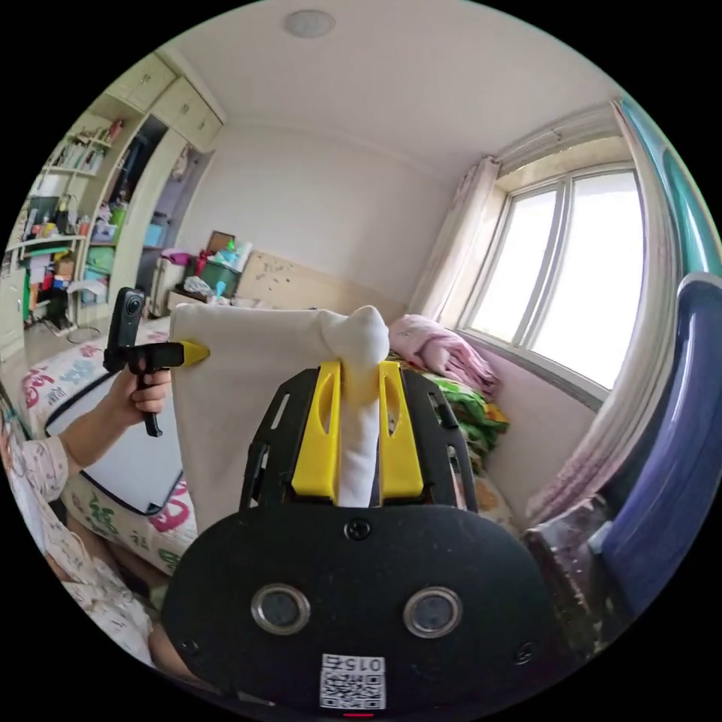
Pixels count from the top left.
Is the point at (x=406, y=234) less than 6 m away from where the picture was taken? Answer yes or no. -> Yes.
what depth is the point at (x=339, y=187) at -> Maybe 2.41 m.
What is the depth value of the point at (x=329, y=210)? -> It's roughly 2.53 m from the lens.
